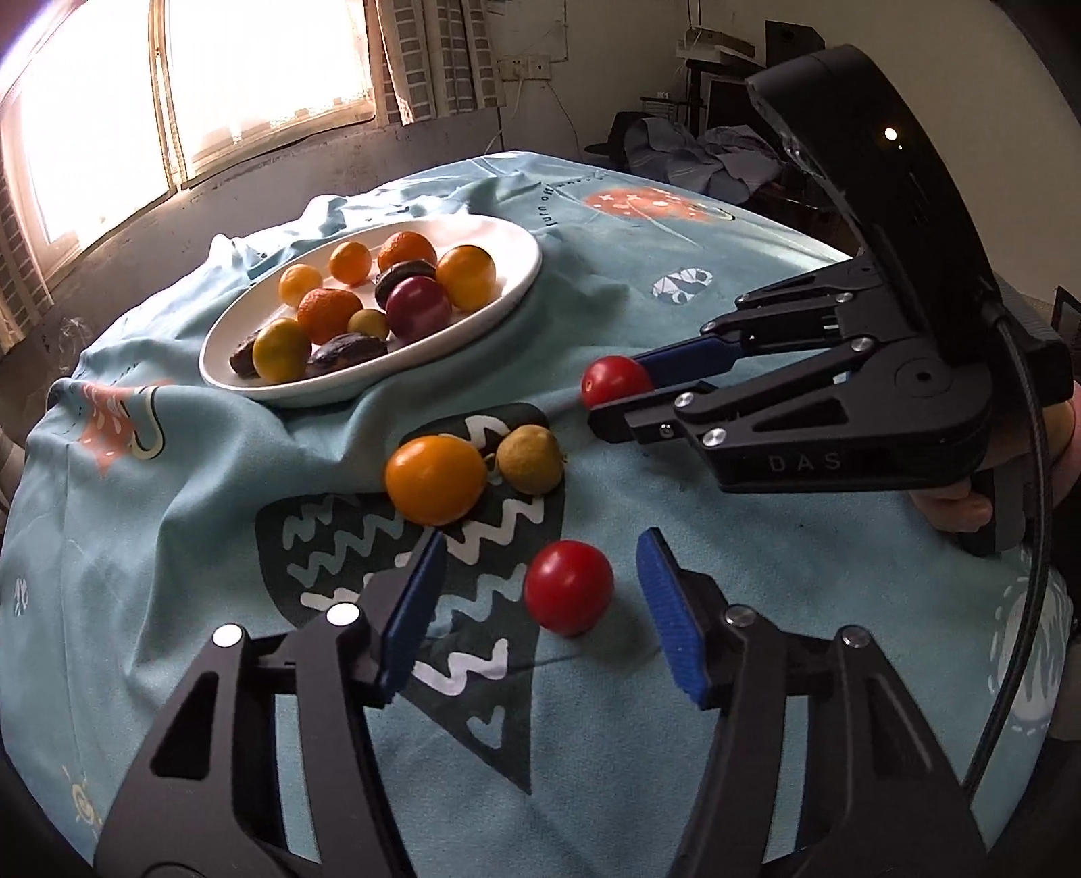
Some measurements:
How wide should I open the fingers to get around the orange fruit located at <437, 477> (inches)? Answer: 1.5 in
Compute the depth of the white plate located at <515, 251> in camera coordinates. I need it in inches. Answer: 11.0 in
